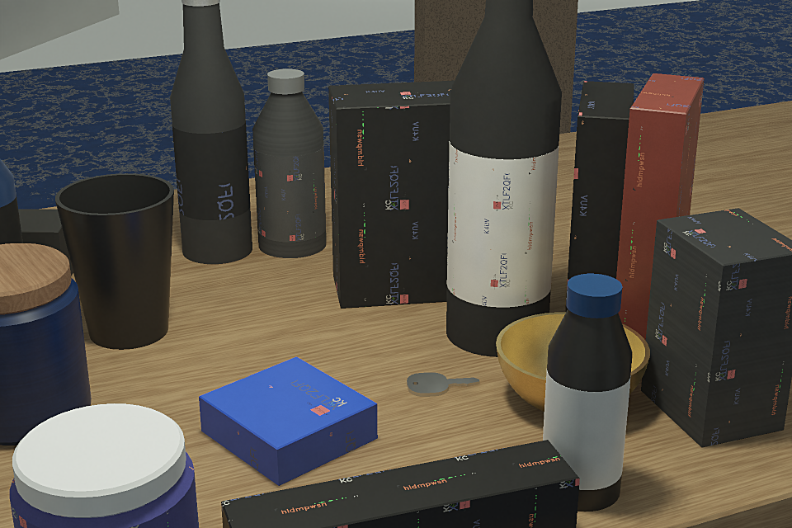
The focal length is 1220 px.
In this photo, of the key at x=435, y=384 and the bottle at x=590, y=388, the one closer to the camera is the bottle.
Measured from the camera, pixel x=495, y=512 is 65.6 cm away.
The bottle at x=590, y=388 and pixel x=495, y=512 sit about 8.6 cm from each other.
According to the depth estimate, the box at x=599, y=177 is 85.5 cm from the camera.
